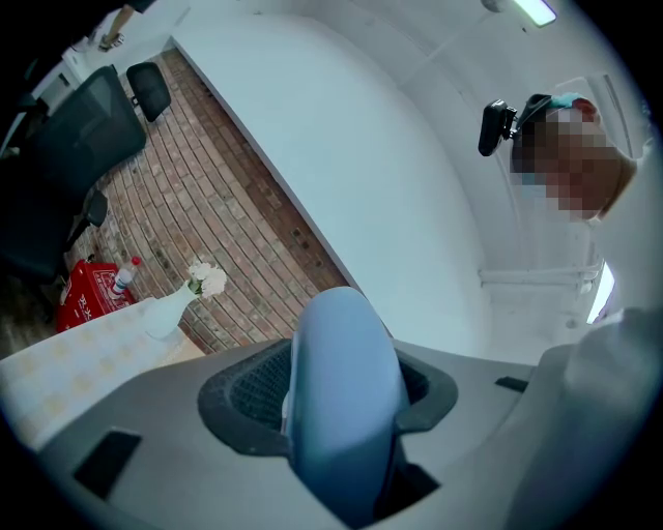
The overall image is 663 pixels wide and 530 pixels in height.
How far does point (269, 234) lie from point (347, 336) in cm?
74.5

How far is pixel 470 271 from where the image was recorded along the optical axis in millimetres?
1304

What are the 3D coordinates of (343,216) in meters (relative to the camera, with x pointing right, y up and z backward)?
(0.058, 0.223, -0.725)

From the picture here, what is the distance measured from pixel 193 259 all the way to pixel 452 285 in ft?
5.719

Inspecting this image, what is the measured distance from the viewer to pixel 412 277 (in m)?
0.905

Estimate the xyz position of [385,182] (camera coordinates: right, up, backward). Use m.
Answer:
(0.325, 0.483, -0.845)

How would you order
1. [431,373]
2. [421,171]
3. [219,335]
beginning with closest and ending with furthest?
[431,373], [219,335], [421,171]

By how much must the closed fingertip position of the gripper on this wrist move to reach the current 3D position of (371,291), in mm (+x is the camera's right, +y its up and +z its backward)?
(196, -88, -668)

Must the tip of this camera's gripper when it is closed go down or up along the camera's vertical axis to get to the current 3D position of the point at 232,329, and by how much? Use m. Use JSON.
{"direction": "down", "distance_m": 0.264}

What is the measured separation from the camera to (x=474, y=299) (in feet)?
4.472

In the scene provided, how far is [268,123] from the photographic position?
594 millimetres

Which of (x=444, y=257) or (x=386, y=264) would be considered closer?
(x=386, y=264)

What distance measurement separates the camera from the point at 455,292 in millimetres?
1144

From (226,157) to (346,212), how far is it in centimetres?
71.8

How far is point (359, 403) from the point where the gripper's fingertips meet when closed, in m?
0.052

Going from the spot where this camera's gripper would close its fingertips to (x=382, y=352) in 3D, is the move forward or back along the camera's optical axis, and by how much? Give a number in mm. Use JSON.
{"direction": "back", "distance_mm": 27}

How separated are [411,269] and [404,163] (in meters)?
0.745

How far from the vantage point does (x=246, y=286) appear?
684 mm

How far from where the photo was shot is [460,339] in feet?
4.018

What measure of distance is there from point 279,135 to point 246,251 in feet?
1.938

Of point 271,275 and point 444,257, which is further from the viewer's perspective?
point 444,257

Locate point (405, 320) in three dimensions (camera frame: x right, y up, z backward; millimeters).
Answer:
(454, -348, -876)

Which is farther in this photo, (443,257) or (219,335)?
(443,257)

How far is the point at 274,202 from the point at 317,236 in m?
0.295

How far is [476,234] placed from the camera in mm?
1405

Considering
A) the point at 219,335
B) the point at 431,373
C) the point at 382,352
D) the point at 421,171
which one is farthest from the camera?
the point at 421,171

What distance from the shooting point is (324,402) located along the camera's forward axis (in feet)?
0.208
